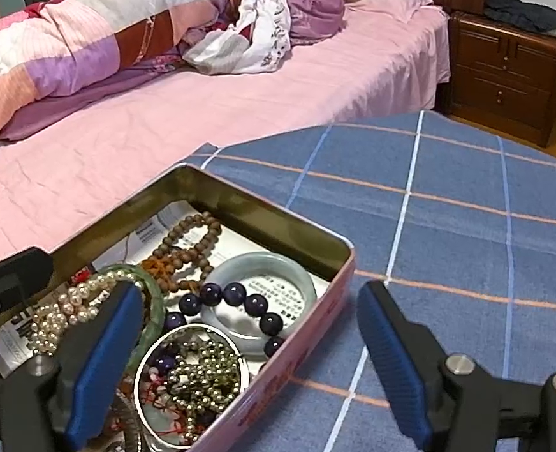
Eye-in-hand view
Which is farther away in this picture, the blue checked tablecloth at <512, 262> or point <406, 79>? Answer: point <406, 79>
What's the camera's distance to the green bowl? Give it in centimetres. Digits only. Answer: No green bowl visible
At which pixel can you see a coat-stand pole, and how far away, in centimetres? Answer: Not in the image
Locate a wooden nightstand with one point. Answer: <506, 76>
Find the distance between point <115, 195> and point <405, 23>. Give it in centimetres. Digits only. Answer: 118.8
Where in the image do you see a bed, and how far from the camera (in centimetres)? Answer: <143, 147>, 67.2 centimeters
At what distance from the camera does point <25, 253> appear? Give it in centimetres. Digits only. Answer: 13.0
